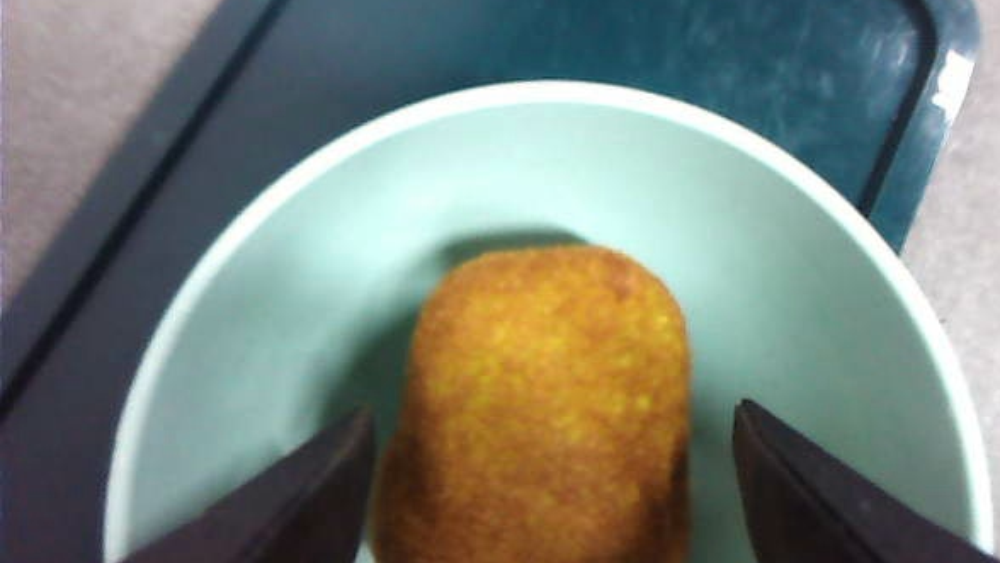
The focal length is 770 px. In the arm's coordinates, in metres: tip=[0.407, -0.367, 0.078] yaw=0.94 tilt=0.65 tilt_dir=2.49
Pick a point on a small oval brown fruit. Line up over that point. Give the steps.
Small oval brown fruit: pixel (534, 444)
Going straight down, the gripper lands at: (563, 426)
Error right in the picture ≈ -0.004 m
Error up in the picture ≈ -0.003 m
Picture right, in the arm's axes = (cos(yaw), sin(yaw)) = (cos(0.94), sin(0.94)) = (0.590, 0.808)
Picture up, in the arm's axes = (-sin(yaw), cos(yaw)) = (-0.808, 0.590)
Move = error right · picture right + error up · picture up = -0.004 · (0.590, 0.808) + (-0.003) · (-0.808, 0.590) = (0.000, -0.005) m
New position = tip + move = (0.407, -0.367) + (0.000, -0.005) = (0.407, -0.372) m
Distance to move = √(0.000² + (-0.005)²) = 0.005 m
Lined up already (within 0.02 m)? 0.005 < 0.02, so yes
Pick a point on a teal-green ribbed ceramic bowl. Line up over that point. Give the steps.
Teal-green ribbed ceramic bowl: pixel (815, 276)
Going straight down, the gripper lands at: (563, 426)
Error right in the picture ≈ 0.042 m
Error up in the picture ≈ 0.024 m
Picture right, in the arm's axes = (cos(yaw), sin(yaw)) = (cos(0.94), sin(0.94)) = (0.590, 0.808)
Picture up, in the arm's axes = (-sin(yaw), cos(yaw)) = (-0.808, 0.590)
Move = error right · picture right + error up · picture up = 0.042 · (0.590, 0.808) + 0.024 · (-0.808, 0.590) = (0.005, 0.048) m
New position = tip + move = (0.407, -0.367) + (0.005, 0.048) = (0.412, -0.319) m
Distance to move = √(0.005² + 0.048²) = 0.048 m
Lined up already (within 0.02 m)? 0.048 ≥ 0.02, so no
